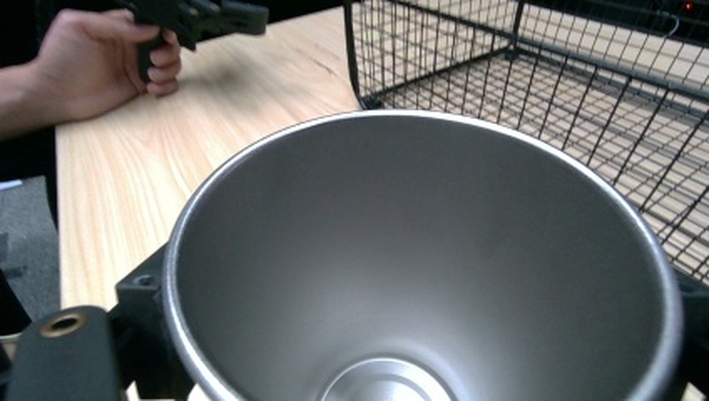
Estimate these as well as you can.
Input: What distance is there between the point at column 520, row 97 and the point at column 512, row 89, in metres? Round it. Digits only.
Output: 0.02
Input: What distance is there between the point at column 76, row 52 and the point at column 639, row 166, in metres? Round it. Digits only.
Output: 0.45
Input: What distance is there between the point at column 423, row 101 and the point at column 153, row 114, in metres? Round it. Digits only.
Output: 0.26
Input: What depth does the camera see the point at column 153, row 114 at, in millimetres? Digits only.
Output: 348
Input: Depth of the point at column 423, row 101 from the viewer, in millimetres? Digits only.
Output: 331
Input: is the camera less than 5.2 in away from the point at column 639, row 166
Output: no
